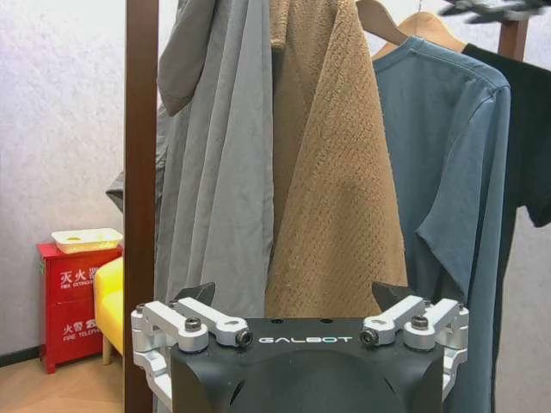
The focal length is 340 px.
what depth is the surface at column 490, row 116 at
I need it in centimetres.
36.1
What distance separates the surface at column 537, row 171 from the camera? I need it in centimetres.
53.5
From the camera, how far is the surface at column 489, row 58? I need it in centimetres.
53.8
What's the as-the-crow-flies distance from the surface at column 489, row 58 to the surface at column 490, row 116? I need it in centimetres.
25.3
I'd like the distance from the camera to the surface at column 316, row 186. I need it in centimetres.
28.3
